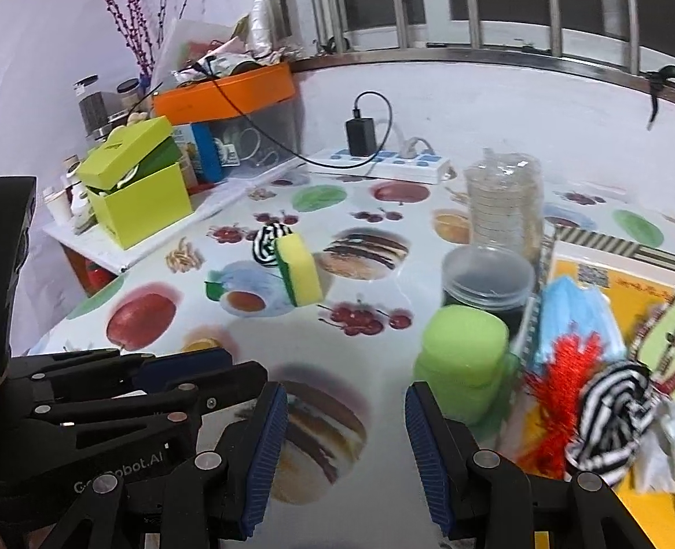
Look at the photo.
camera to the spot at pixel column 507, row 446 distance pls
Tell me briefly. The depth is 18.2 centimeters.
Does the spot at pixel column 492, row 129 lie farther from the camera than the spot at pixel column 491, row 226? yep
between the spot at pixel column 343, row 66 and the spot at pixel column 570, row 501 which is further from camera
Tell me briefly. The spot at pixel column 343, row 66 lies farther out.
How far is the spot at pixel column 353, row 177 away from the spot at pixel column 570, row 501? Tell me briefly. roughly 59.1 centimeters
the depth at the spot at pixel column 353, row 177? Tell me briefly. Looks like 60.4 centimeters.
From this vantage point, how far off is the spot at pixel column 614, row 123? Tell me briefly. 41.1 centimeters, roughly.
